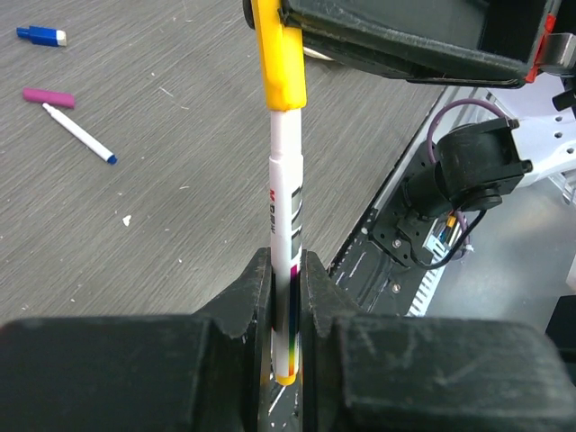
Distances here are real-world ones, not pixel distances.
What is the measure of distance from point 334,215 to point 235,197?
123 mm

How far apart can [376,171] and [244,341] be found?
1.452 ft

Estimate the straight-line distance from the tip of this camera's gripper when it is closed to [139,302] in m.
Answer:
0.22

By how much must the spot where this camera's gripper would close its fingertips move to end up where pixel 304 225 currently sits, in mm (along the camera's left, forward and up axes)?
(-21, 258, 8)

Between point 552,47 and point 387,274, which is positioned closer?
point 552,47

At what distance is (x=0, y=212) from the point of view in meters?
0.30

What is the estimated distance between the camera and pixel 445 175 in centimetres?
38.3

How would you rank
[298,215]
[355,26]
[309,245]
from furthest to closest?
[309,245]
[298,215]
[355,26]

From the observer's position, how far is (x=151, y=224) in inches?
13.47

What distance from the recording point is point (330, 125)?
1.533 ft

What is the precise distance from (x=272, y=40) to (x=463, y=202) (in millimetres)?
358

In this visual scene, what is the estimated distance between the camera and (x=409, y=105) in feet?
1.77

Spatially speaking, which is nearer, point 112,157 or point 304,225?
point 112,157

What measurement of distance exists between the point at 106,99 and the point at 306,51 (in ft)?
0.83

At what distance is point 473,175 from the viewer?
1.159 feet

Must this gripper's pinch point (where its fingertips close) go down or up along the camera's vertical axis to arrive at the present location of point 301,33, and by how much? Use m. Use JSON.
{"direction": "up", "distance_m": 0.062}

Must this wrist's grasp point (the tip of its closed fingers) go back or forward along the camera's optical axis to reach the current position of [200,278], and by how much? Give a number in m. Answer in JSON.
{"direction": "forward", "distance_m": 0.196}

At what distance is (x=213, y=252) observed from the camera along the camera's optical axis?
1.174ft

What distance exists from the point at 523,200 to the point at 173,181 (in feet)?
1.81

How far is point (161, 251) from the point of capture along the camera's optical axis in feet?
1.11

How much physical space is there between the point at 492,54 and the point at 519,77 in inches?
0.51

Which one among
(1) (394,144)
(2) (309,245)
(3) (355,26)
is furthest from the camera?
(1) (394,144)

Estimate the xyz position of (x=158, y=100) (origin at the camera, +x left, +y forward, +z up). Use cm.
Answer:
(14.1, 38.3, 12.8)

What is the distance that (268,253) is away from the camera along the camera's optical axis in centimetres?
13.9

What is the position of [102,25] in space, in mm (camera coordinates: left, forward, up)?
(204, 382, 211)

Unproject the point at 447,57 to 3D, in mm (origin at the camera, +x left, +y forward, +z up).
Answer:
(-44, 96, 44)

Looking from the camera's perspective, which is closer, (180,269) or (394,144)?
(180,269)
